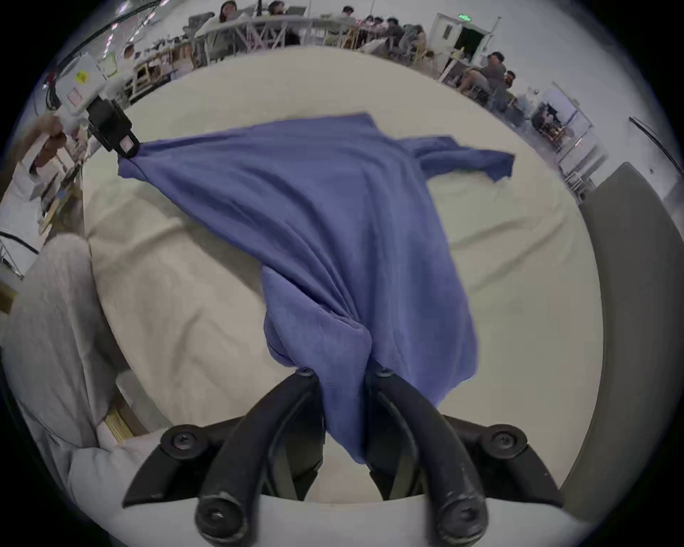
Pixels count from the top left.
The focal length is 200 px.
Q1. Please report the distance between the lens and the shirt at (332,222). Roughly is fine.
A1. 13 centimeters

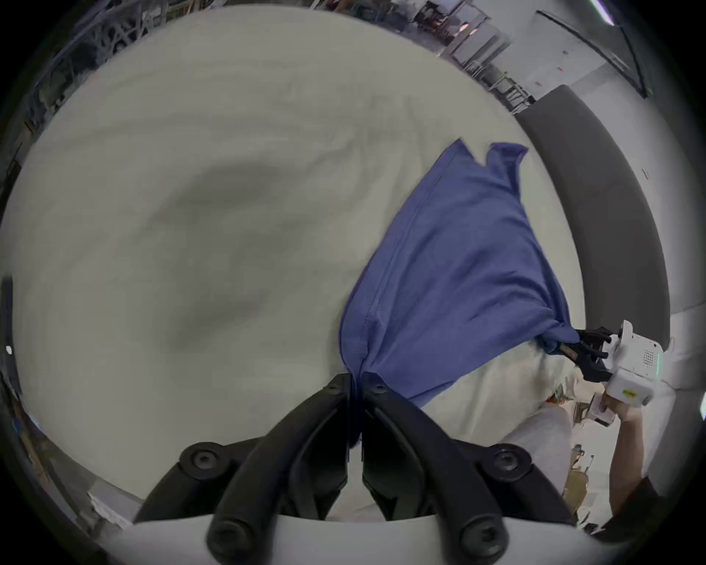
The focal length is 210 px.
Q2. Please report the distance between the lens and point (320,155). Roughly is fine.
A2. 17 centimeters

